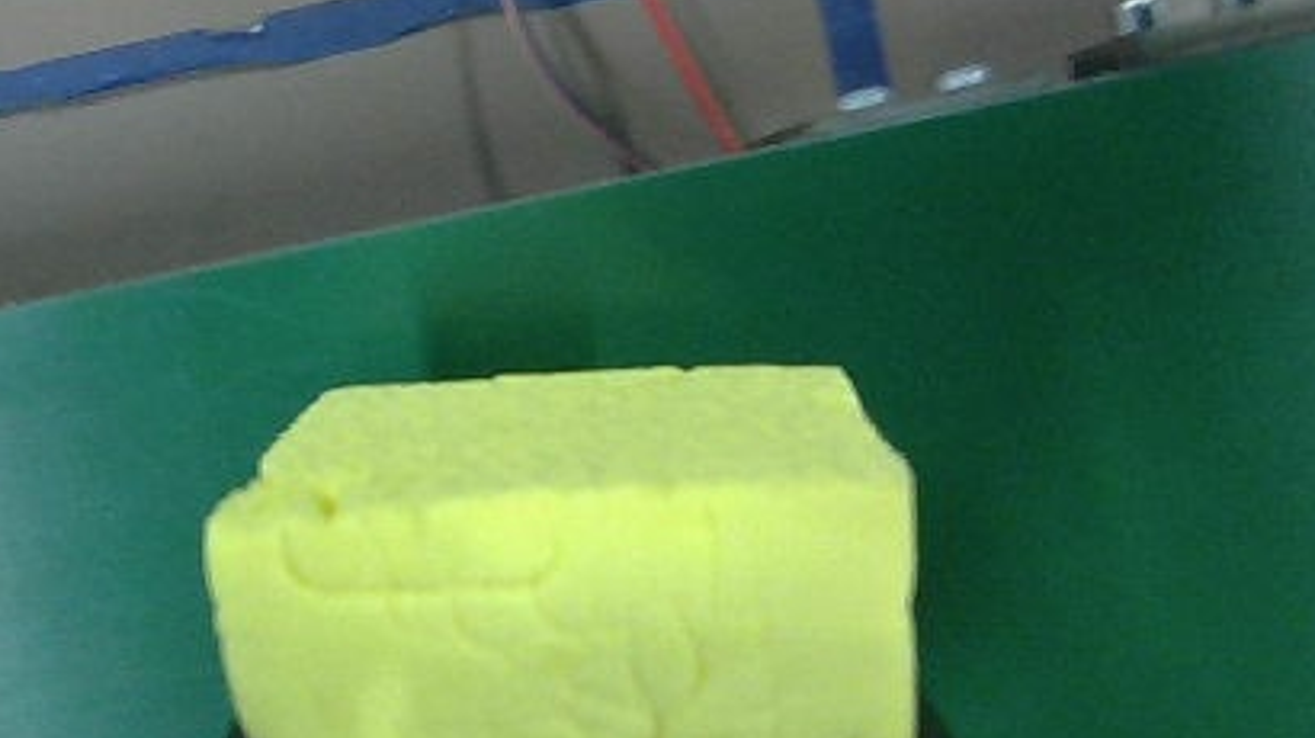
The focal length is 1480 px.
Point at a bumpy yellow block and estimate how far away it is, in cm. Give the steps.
Pixel: (569, 649)
Opposite edges: (226, 662), (912, 662)
Span in the image = 912 − 226 = 686 px
Actual span ≈ 5.9 cm
Depth = focal length × actual span / span in the image = 1480 × 5.9 / 686 = 12.7 cm
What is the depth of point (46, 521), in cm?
20.1
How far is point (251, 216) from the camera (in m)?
0.275
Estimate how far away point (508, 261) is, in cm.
20.1
